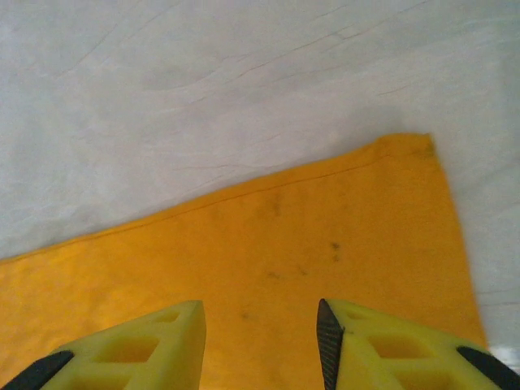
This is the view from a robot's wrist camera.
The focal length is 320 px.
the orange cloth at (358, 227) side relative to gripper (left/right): right
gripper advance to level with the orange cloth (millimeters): 63
